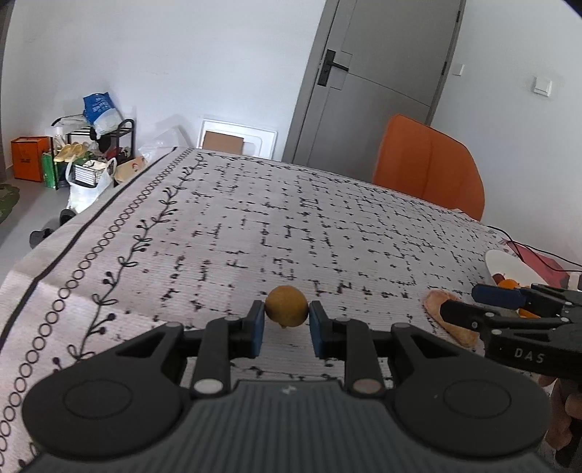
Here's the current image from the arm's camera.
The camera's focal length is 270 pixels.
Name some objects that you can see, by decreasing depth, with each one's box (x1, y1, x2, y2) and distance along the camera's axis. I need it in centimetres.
- cardboard box: [203, 131, 244, 155]; 150.0 cm
- black metal rack: [50, 117, 136, 188]; 138.1 cm
- white plastic bag: [139, 127, 189, 165]; 132.1 cm
- cardboard box: [114, 156, 147, 183]; 132.1 cm
- gray door: [294, 0, 461, 182]; 128.3 cm
- white plastic bag: [65, 158, 117, 214]; 118.6 cm
- white light switch: [451, 63, 465, 76]; 118.0 cm
- orange chair: [372, 115, 485, 220]; 70.7 cm
- white plate: [485, 250, 547, 286]; 29.8 cm
- orange fruit: [498, 279, 520, 289]; 24.6 cm
- brown oval object: [423, 290, 479, 348]; 22.5 cm
- brown oval object: [265, 286, 308, 327]; 14.2 cm

